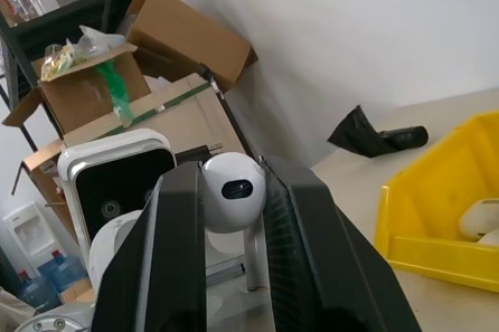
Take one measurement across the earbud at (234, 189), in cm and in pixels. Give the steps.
Physical span ~ 1.8 cm
Opposite edges: (231, 152), (238, 231)
Apparent span = sqrt((238 - 231)**2 + (231 - 152)**2) = 79 px
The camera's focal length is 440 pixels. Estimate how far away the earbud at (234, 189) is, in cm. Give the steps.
Depth = focal length * physical span / apparent span = 440 * 1.8 / 79 = 10.0 cm
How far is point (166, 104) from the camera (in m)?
1.11
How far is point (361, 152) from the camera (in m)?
0.76
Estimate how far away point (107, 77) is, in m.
1.07
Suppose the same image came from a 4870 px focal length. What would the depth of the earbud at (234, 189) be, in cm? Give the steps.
Depth = focal length * physical span / apparent span = 4870 * 1.8 / 79 = 111.0 cm
